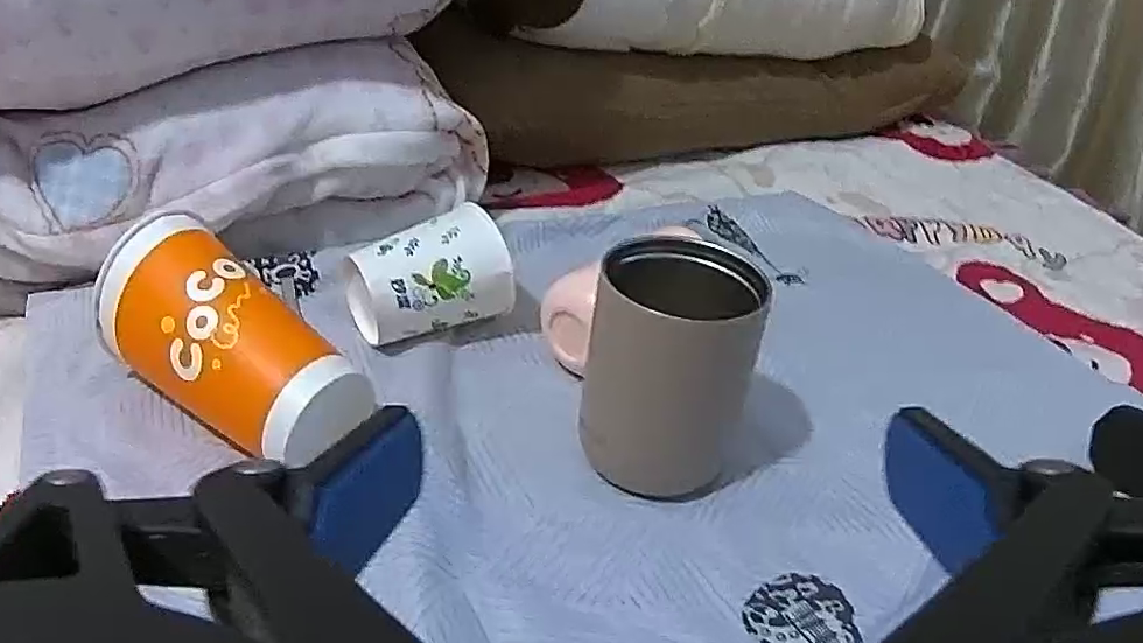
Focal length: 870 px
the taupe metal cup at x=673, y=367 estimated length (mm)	121
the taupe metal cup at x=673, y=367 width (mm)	72
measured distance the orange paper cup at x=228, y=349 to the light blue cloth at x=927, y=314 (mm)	453
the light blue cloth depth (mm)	589
